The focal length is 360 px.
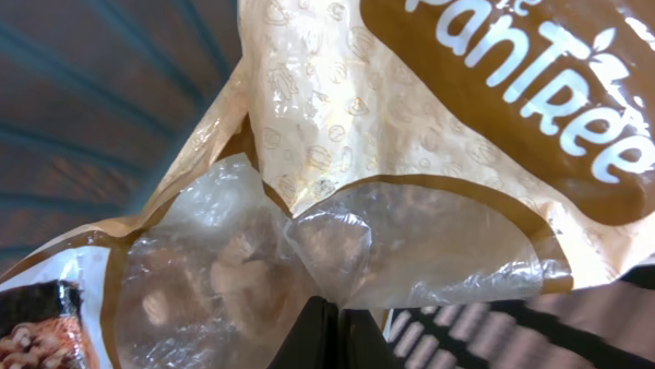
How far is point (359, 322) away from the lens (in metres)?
0.076

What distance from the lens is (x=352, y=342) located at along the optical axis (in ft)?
0.224

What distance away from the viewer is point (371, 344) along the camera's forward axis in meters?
0.067

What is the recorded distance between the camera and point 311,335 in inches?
2.77

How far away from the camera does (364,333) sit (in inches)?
2.79

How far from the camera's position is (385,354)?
0.208 ft

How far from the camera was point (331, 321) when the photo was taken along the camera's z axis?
0.084 metres

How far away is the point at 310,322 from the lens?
0.251 ft

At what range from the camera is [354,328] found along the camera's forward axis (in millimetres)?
73
